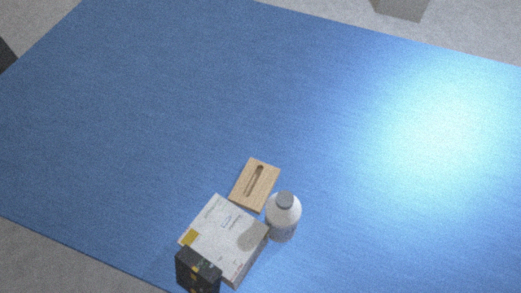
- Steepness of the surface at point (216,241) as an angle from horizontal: 0°
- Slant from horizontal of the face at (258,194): 0°
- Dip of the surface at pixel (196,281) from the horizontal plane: 75°
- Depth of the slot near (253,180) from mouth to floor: 16 mm
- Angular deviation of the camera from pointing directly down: 32°
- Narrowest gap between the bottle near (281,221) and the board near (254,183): 15 mm
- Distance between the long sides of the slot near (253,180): 15 mm
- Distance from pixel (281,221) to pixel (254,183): 166 mm
